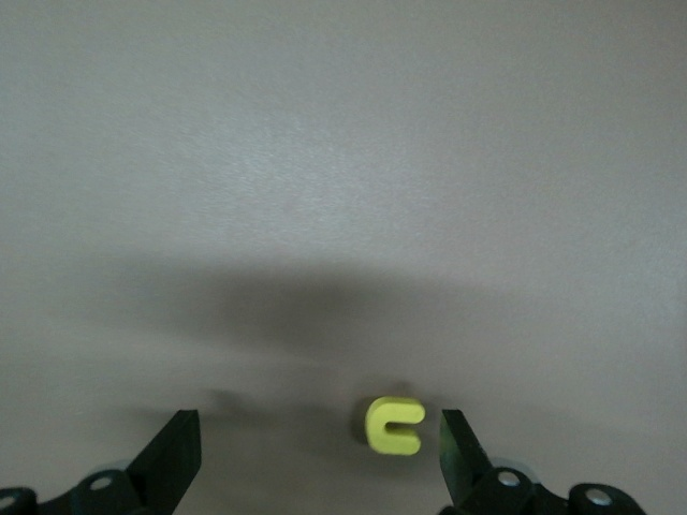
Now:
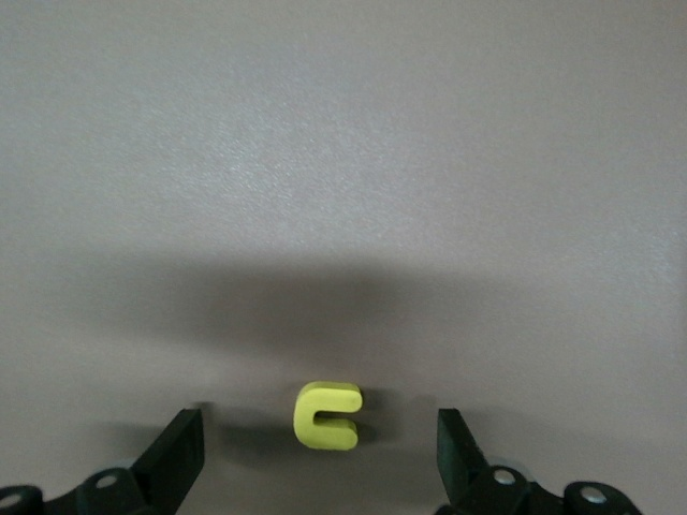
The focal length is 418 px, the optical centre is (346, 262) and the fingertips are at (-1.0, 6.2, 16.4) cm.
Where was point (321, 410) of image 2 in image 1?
[391, 421]
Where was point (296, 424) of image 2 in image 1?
[369, 432]
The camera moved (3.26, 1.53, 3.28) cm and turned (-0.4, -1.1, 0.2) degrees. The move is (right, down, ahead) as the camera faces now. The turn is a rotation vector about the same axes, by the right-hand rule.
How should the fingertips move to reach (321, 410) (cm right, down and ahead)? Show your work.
Same point in image 1: (391, 421)
Lens distortion: small
With the camera's turn undone = (391, 421) rotated by (0.4, 1.1, -0.2) degrees = (400, 418)
Parallax in x = 400 - 321 = 79 px
Pixels from centre = 400 - 346 = 54 px
Depth = (focal length * move right - pixels from centre * move ahead) / parallax = (418 * 3.26 - 54 * 3.28) / 79 = (1362.68 - 177.12) / 79 = 1185.56 / 79 = 15.0 cm
Right of the camera = (x - centre x) * depth / focal length = (321 - 346) * 15.0 / 418 = -0.9 cm
Down from the camera = (y - centre y) * depth / focal length = (410 - 262) * 15.0 / 418 = 5.3 cm
Offset = (right, down, depth) - fingertips = (-0.9, 5.3, 15.0) - (-1.0, 6.2, 16.4) = (0.1, -0.9, -1.4) cm
Would closing now pinch that exact spot? maybe
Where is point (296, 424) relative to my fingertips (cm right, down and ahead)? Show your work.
Same point in image 1: (369, 432)
Lens distortion: small
With the camera's turn undone = (369, 432) rotated by (0.4, 1.1, -0.2) degrees = (378, 429)
Parallax in x = 378 - 296 = 82 px
Pixels from centre = 378 - 346 = 32 px
Depth = (focal length * move right - pixels from centre * move ahead) / parallax = (418 * 3.26 - 32 * 3.28) / 82 = (1362.68 - 104.96) / 82 = 1257.72 / 82 = 15.3 cm
Right of the camera = (x - centre x) * depth / focal length = (296 - 346) * 15.3 / 418 = -1.8 cm
Down from the camera = (y - centre y) * depth / focal length = (424 - 262) * 15.3 / 418 = 5.9 cm
Offset = (right, down, depth) - fingertips = (-1.8, 5.9, 15.3) - (-1.0, 6.2, 16.4) = (-0.8, -0.3, -1.1) cm
Would closing now pinch that exact spot? yes
